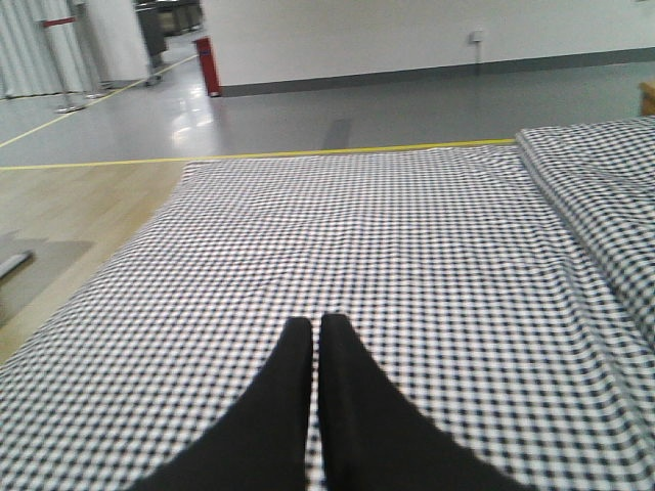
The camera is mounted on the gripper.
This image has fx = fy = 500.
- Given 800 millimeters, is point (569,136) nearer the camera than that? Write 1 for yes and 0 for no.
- 0
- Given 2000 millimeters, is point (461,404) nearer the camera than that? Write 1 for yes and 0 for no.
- 1
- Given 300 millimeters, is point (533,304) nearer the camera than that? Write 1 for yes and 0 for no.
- 0
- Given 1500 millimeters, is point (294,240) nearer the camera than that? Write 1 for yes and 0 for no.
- 1
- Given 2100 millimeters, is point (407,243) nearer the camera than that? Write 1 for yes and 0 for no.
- 1
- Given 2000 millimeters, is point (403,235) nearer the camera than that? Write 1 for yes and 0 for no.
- 1
